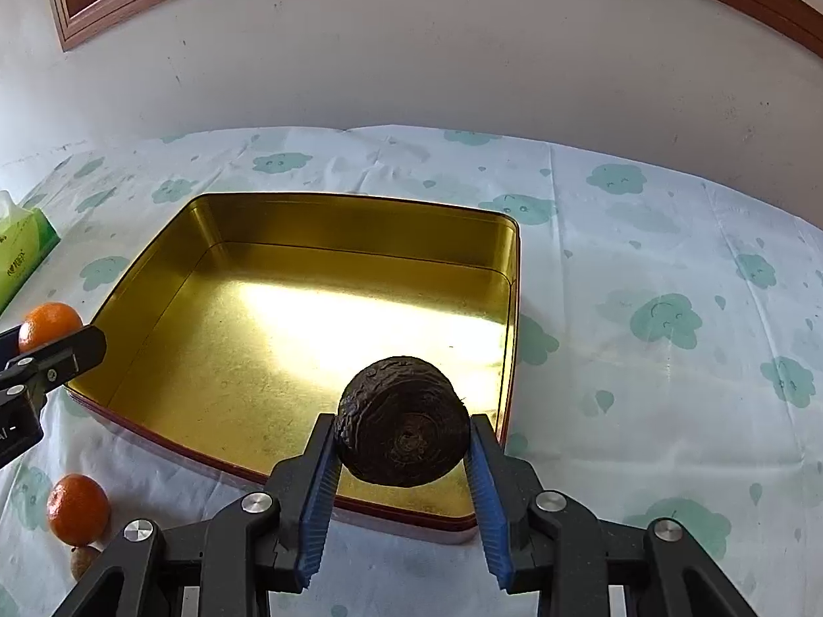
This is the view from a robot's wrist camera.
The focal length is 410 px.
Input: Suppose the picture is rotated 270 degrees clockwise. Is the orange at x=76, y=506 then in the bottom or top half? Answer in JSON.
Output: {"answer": "bottom"}
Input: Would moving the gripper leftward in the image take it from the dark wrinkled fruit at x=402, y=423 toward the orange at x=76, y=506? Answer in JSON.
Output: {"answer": "yes"}
